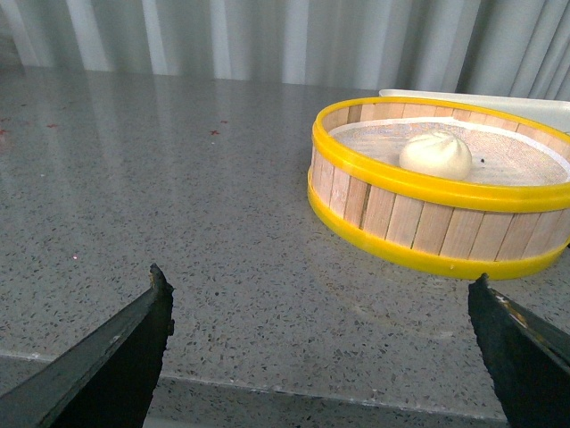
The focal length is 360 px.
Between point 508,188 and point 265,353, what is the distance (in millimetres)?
163

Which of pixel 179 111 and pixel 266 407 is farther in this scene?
pixel 179 111

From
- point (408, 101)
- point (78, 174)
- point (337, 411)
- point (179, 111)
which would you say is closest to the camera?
point (337, 411)

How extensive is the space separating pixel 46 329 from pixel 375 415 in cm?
17.0

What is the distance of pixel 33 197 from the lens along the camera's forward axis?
0.984 ft

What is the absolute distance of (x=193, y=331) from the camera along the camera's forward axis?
0.612 feet

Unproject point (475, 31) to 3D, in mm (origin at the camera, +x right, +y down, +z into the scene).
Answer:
(370, -355, 693)

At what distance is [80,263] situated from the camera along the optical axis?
0.751ft

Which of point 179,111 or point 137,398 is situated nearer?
point 137,398

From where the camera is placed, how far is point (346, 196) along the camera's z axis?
24.9 centimetres

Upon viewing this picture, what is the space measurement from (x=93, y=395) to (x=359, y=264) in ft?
0.643

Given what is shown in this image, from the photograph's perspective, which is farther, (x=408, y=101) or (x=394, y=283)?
(x=408, y=101)

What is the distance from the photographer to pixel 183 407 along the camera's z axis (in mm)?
172

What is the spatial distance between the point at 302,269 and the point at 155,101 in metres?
0.473

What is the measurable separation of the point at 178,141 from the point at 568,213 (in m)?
0.375

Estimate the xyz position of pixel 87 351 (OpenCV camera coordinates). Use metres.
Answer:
(-0.039, 0.027, 0.070)

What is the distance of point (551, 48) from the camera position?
26.41 inches

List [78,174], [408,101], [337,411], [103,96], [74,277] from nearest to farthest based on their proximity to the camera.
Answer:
[337,411], [74,277], [78,174], [408,101], [103,96]

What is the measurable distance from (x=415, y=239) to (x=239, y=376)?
137 mm

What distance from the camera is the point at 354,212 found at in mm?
248

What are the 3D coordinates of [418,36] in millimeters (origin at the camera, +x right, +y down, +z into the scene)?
(267, -355, 711)

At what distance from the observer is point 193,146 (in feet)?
1.352

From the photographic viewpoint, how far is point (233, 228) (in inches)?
10.67
